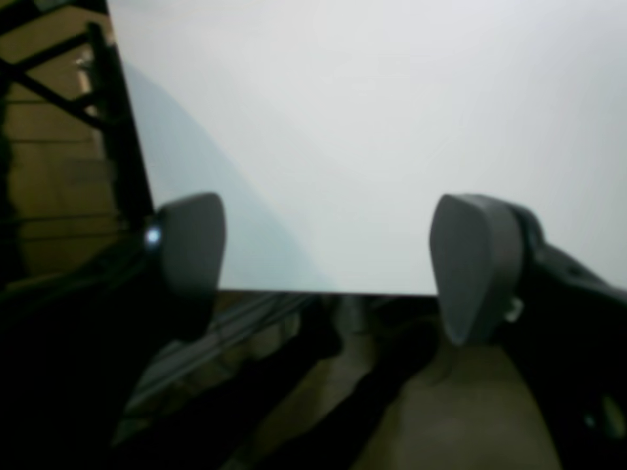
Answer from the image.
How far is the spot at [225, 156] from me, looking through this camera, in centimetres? 27.8 centimetres or so.
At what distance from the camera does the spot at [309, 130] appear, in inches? 8.9 inches.
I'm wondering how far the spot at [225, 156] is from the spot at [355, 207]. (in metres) 0.121 metres or so.
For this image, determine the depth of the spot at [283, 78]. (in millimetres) Roughly 233 millimetres.
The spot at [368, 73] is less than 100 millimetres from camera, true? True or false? false
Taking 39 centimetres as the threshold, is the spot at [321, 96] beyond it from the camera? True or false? false
